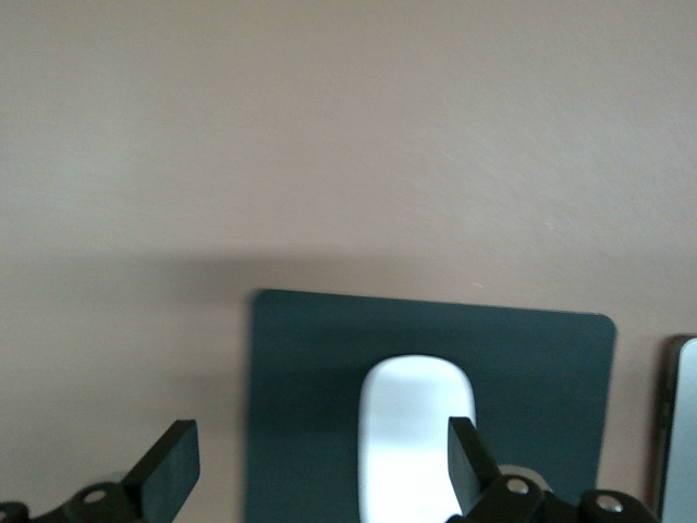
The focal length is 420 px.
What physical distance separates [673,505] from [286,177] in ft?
0.93

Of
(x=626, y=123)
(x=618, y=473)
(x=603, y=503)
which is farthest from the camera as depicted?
(x=618, y=473)

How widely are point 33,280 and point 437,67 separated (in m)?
0.26

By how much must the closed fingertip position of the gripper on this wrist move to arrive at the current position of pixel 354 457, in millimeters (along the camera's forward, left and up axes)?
(86, -12, -51)

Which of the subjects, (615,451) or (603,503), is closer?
(603,503)

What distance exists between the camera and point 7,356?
0.26 m

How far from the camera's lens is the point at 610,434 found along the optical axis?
239 mm

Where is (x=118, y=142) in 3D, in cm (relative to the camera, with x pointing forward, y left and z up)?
(23.8, 13.3, 7.1)

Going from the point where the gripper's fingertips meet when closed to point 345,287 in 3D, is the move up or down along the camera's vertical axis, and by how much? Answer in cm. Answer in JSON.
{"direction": "up", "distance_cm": 5.0}

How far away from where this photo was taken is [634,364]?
0.769 feet

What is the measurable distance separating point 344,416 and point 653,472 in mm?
180

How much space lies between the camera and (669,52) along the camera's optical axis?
21.6cm

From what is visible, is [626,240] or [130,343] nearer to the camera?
[626,240]

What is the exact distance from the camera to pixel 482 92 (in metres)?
0.22

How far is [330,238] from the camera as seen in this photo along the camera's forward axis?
237 millimetres

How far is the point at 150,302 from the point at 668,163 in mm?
297

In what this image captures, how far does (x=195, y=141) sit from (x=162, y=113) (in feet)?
0.08

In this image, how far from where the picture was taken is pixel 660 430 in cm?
23.8

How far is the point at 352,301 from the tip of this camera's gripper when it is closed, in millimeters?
88

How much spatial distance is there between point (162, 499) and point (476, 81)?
229 mm

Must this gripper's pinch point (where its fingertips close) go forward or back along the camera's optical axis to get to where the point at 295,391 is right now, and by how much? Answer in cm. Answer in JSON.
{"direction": "forward", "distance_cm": 8.4}

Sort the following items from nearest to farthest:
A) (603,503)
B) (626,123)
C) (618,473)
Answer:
(603,503) < (626,123) < (618,473)

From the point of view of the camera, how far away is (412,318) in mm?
239

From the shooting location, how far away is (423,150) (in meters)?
0.23

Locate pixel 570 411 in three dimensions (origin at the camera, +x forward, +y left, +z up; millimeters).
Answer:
(239, -125, -83)

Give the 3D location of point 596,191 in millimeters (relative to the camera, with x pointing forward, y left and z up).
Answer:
(226, -132, 40)
